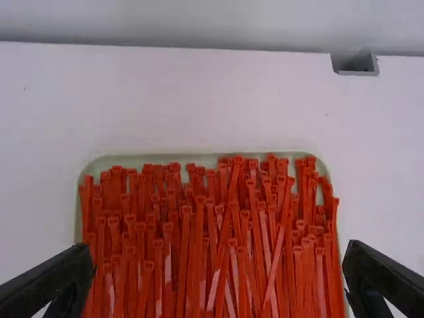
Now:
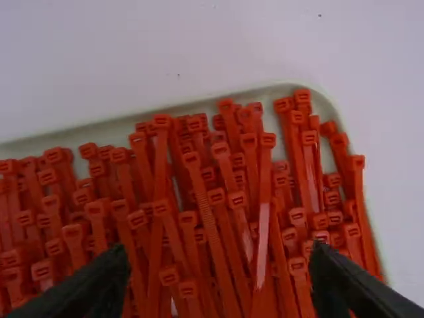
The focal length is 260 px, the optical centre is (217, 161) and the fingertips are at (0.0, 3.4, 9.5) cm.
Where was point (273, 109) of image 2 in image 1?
[294, 164]
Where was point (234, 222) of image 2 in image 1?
[268, 221]
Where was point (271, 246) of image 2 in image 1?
[284, 238]
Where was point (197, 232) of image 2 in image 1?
[249, 222]
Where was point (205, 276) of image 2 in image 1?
[249, 248]
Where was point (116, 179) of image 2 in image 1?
[204, 186]
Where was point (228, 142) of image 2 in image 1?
[270, 178]
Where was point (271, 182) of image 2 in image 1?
[289, 203]
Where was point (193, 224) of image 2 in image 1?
[248, 217]
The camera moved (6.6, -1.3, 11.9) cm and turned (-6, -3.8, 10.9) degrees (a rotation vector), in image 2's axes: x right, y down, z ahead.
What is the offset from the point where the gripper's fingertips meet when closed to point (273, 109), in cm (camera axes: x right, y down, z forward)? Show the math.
Same point in image 1: (294, 164)
Lens distortion: small
Corrected for the turn = (294, 164) rotated by (6, 3.8, -10.9) degrees = (310, 120)
Disparity in x = 310 - 273 = 37 px
Pixels from centre = 310 - 217 = 93 px
Depth = (focal length * move right - pixels from centre * move ahead) / disparity = (260 * 6.6 - 93 * 11.9) / 37 = (1716 - 1106.7) / 37 = 609.3 / 37 = 16.5 cm
Right of the camera = (x - centre x) * depth / focal length = (273 - 217) * 16.5 / 260 = 3.6 cm
Down from the camera = (y - centre y) * depth / focal length = (109 - 161) * 16.5 / 260 = -3.3 cm
From the fingertips = (right, down, depth) - fingertips = (3.6, -3.3, 16.5) - (0.0, 3.4, 9.5) = (3.6, -6.7, 7.0) cm
Would closing now pinch that exact spot? no
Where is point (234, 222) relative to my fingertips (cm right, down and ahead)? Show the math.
Same point in image 1: (268, 221)
Lens distortion: small
Corrected for the turn = (268, 221) rotated by (6, 3.8, -10.9) degrees = (293, 182)
Disparity in x = 293 - 234 = 59 px
Pixels from centre = 293 - 217 = 76 px
Depth = (focal length * move right - pixels from centre * move ahead) / disparity = (260 * 6.6 - 76 * 11.9) / 59 = (1716 - 904.4) / 59 = 811.6 / 59 = 13.8 cm
Right of the camera = (x - centre x) * depth / focal length = (234 - 217) * 13.8 / 260 = 0.9 cm
Down from the camera = (y - centre y) * depth / focal length = (222 - 161) * 13.8 / 260 = 3.2 cm
From the fingertips = (right, down, depth) - fingertips = (0.9, 3.2, 13.8) - (0.0, 3.4, 9.5) = (0.9, -0.2, 4.3) cm
Would closing now pinch that exact spot? no
